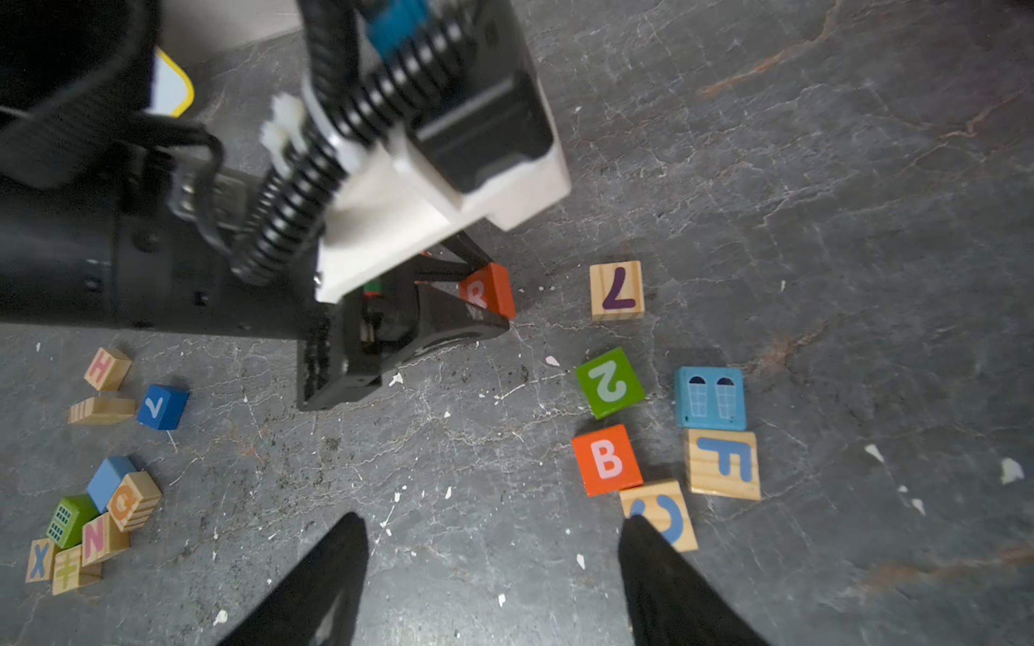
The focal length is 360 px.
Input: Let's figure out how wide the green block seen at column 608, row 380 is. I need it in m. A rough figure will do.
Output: Best guess: 0.03 metres.
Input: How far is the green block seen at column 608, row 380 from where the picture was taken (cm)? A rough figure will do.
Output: Looks like 20 centimetres.
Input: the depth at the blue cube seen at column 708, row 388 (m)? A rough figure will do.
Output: About 0.19 metres.
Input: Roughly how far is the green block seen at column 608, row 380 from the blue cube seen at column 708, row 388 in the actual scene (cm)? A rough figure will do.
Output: Estimated: 5 centimetres.
